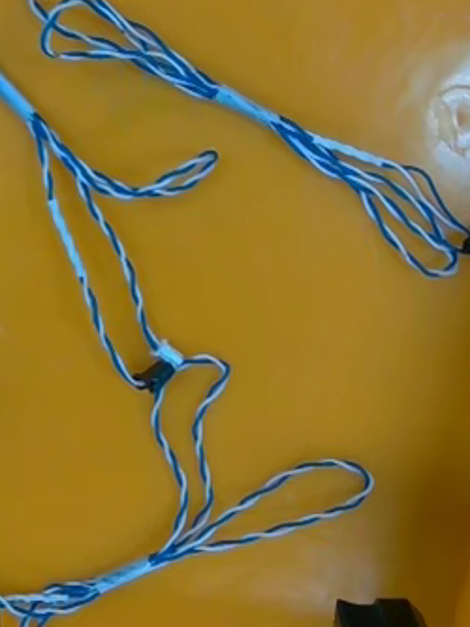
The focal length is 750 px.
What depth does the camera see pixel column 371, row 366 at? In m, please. Close to 0.231 m.
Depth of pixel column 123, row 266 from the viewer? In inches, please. About 8.3 in from the camera.
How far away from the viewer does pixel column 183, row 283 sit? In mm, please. Somewhere near 216 mm.
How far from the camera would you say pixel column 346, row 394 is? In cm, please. I'd estimate 23.2 cm.
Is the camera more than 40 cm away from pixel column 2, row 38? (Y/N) N
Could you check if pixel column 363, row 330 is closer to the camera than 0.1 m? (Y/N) N
